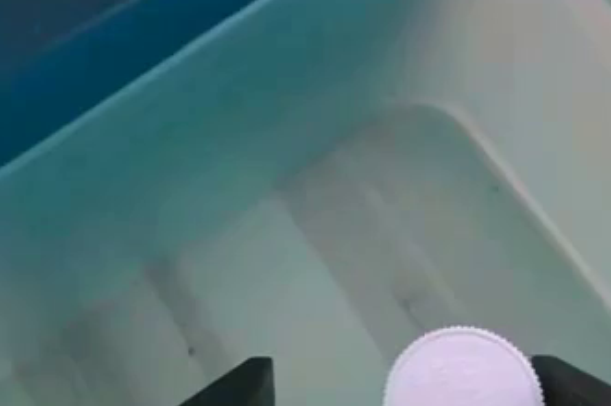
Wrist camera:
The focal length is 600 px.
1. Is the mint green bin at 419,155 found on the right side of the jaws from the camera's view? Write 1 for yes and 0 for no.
1
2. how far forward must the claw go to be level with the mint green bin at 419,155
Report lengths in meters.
0.077 meters
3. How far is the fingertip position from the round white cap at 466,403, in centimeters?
1.8 centimeters
